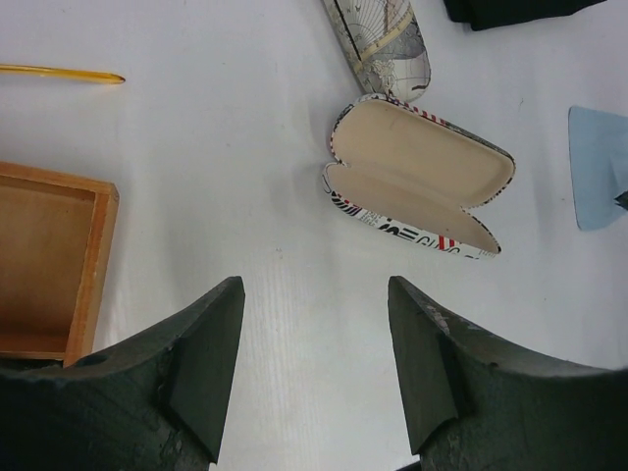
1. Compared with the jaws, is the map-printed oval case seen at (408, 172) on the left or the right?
Right, as far as I can tell.
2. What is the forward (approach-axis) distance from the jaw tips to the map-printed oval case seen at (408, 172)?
Around 15.9 cm forward.
